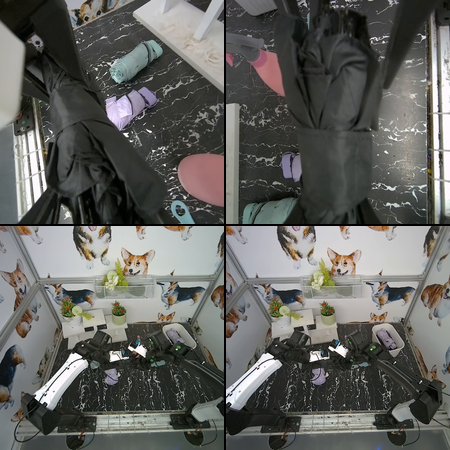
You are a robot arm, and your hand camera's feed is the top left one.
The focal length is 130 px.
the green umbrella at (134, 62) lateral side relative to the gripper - right
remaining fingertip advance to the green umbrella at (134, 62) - 30.5 centimeters
